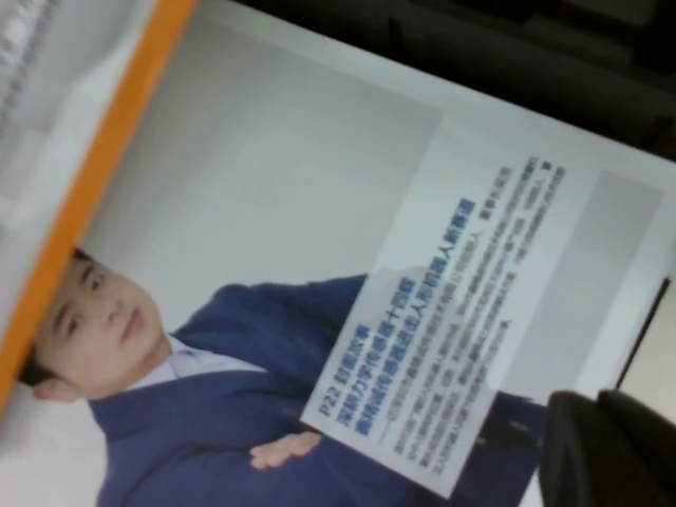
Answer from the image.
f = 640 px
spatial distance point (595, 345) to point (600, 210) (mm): 41
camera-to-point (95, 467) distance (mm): 217
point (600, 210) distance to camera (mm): 195
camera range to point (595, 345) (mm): 191
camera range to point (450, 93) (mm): 208
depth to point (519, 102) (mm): 205
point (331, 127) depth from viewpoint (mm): 217
